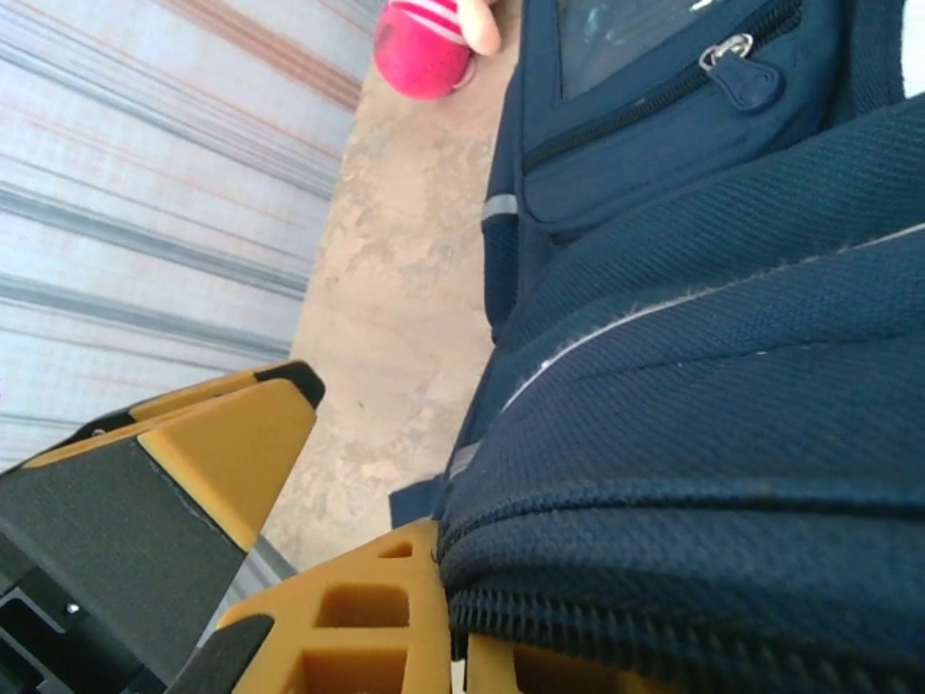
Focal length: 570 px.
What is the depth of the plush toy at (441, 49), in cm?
42.3
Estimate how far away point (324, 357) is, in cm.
51.1
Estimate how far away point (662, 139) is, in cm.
19.4
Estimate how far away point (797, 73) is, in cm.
16.3
